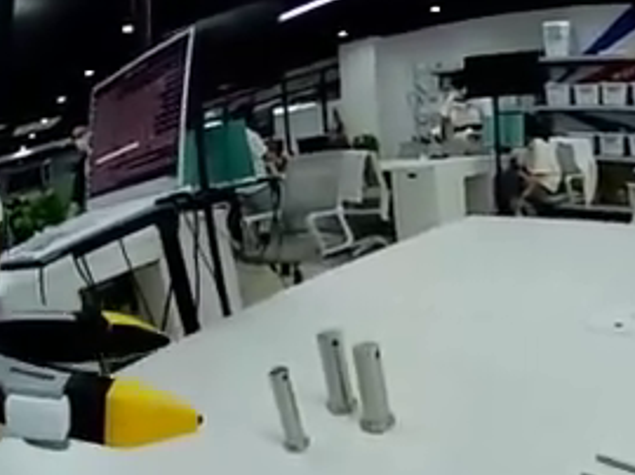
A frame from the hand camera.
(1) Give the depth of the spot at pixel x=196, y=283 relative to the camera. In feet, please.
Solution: Approx. 7.1 feet
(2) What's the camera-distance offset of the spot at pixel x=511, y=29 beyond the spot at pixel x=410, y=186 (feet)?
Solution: Approx. 5.6 feet
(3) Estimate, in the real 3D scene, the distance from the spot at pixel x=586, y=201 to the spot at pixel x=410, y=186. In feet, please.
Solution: Approx. 6.2 feet
